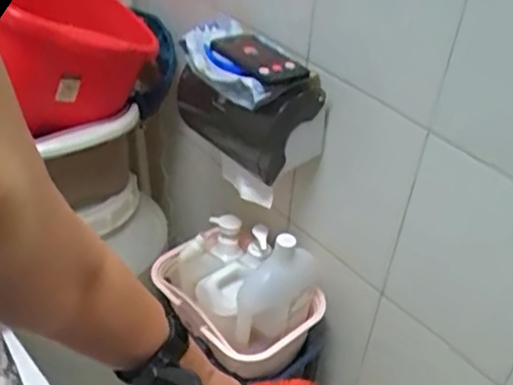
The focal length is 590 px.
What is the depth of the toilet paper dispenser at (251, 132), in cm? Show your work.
Opposite edges: (178, 111), (326, 111)
Real size: about 23.2 cm
Size in the image = 326 - 178 = 148 px
Depth = focal length * real size / size in the image = 590 * 23.2 / 148 = 92.5 cm
